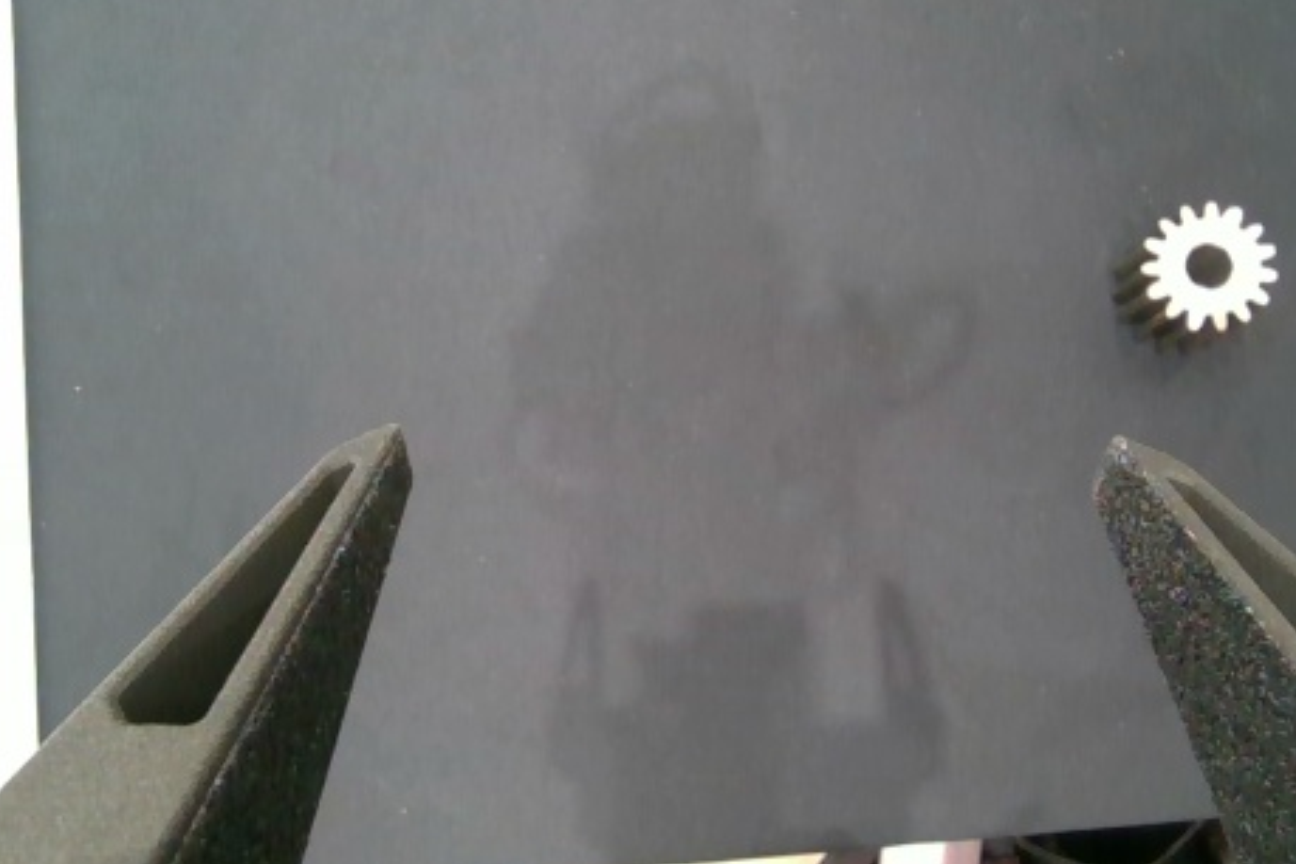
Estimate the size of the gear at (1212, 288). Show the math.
True size ≈ 4.0 cm
Endpoints: (1152, 237), (1248, 320)
Apparent size = √((1248 - 1152)² + (320 - 237)²) = 127 px
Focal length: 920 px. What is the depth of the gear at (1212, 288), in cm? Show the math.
Distance = focal length · true size / apparent size = 920 · 4.0 / 127 = 29.0 cm
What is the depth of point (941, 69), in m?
0.332
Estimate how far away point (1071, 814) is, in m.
0.307
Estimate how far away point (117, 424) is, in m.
0.336
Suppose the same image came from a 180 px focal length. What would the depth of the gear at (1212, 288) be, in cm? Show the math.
Distance = focal length · true size / apparent size = 180 · 4.0 / 127 = 5.7 cm
